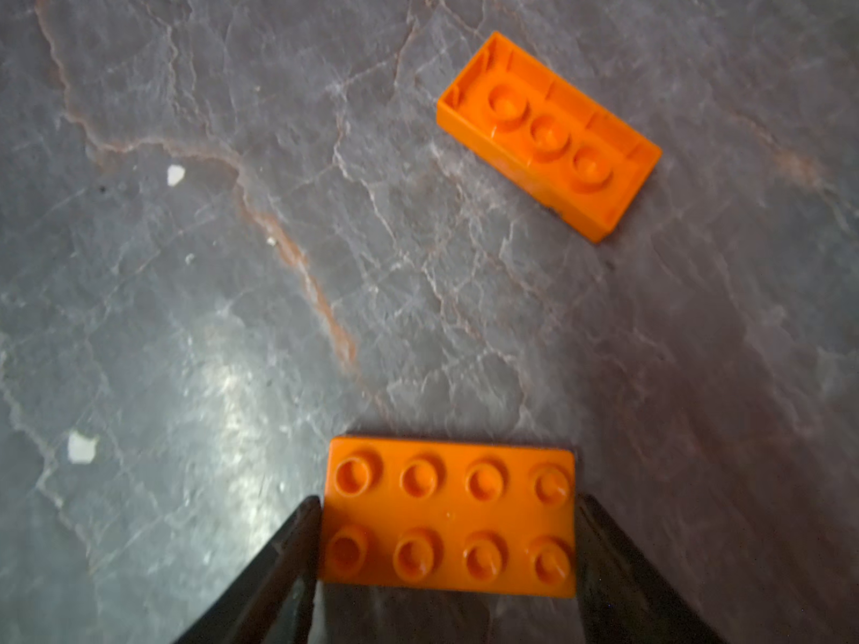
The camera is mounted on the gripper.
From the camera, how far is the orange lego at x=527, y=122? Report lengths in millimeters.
about 112 mm
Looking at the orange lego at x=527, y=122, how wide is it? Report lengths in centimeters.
about 3.3 cm
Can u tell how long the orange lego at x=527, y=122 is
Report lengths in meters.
about 0.063 m
